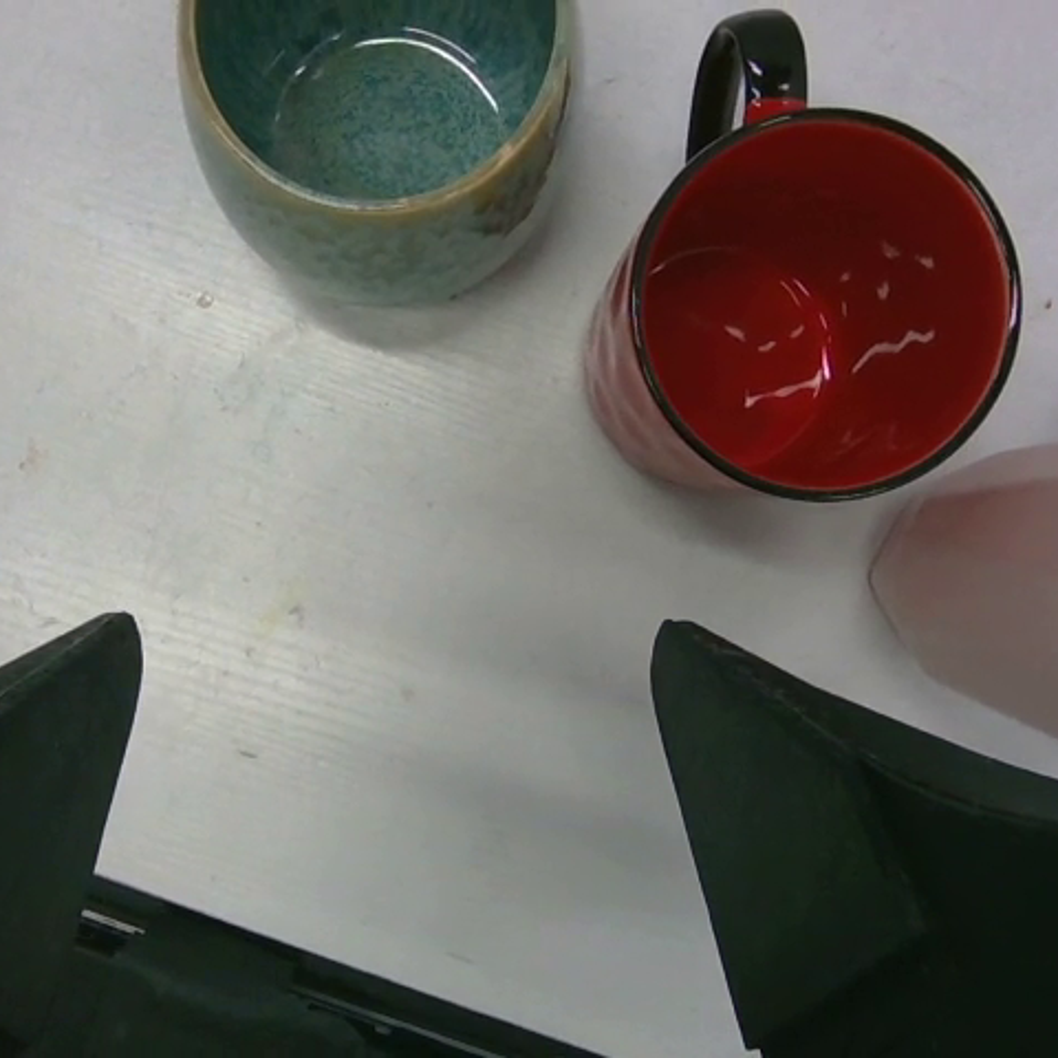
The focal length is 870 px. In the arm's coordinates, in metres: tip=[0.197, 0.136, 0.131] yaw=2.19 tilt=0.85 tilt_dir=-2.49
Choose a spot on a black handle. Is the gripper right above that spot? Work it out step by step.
Black handle: at (757, 45)
Going straight down, the gripper lands at: (417, 577)
Offset right in the picture ≈ 0.081 m
Offset up in the picture ≈ 0.130 m
Picture right, in the arm's axes = (cos(yaw), sin(yaw)) = (cos(2.19), sin(2.19)) = (-0.580, 0.814)
Picture up, in the arm's axes = (-sin(yaw), cos(yaw)) = (-0.814, -0.580)
Move = offset right · picture right + offset up · picture up = 0.081 · (-0.580, 0.814) + 0.130 · (-0.814, -0.580) = (-0.153, -0.009) m
Goal = tip + move = (0.197, 0.136) + (-0.153, -0.009) = (0.044, 0.127) m
Length of the move = √((-0.153)² + (-0.009)²) = 0.153 m
Lined up (within 0.02 m)? 0.153 ≥ 0.02, so no
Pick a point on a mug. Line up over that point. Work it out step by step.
Mug: at (805, 331)
Going straight down, the gripper lands at: (417, 577)
Offset right in the picture ≈ 0.122 m
Offset up in the picture ≈ 0.078 m
Picture right, in the arm's axes = (cos(yaw), sin(yaw)) = (cos(2.19), sin(2.19)) = (-0.580, 0.814)
Picture up, in the arm's axes = (-sin(yaw), cos(yaw)) = (-0.814, -0.580)
Move = offset right · picture right + offset up · picture up = 0.122 · (-0.580, 0.814) + 0.078 · (-0.814, -0.580) = (-0.134, 0.054) m
Goal = tip + move = (0.197, 0.136) + (-0.134, 0.054) = (0.063, 0.190) m
Length of the move = √((-0.134)² + 0.054²) = 0.144 m
Lined up before moving (within 0.02 m)? 0.144 ≥ 0.02, so no
